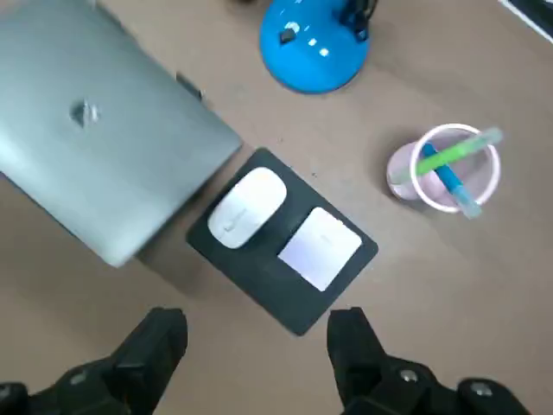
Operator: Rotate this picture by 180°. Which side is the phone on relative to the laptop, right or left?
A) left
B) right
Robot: A)
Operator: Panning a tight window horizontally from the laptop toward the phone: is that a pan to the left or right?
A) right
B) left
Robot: A)
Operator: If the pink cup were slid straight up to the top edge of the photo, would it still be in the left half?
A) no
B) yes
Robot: A)
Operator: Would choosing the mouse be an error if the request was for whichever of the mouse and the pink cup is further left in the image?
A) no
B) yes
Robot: A)
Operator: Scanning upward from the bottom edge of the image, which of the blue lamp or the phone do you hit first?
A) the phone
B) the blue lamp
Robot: A)
